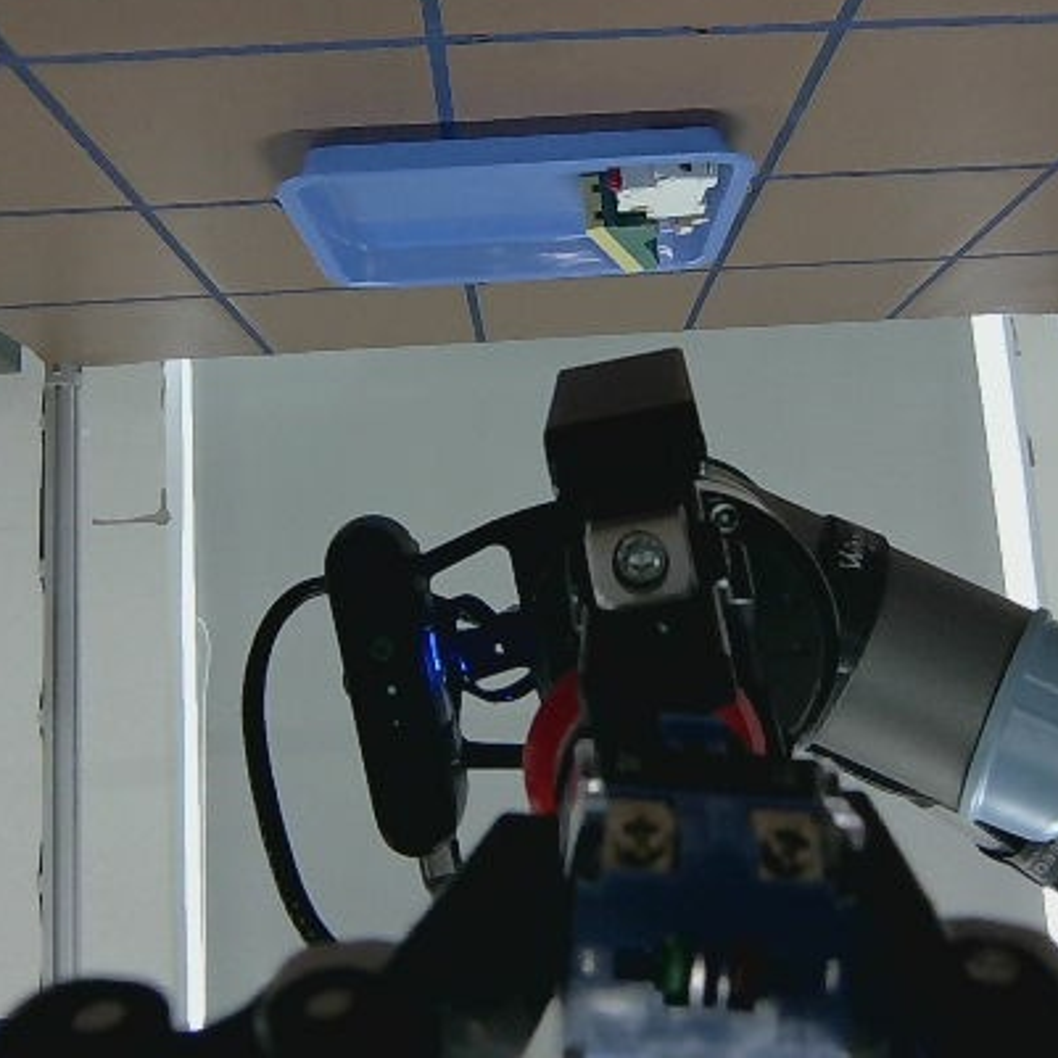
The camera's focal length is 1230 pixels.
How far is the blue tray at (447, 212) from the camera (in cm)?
90.7
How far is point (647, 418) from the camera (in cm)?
20.7
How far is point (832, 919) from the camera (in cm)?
12.2
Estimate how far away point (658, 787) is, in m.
0.130
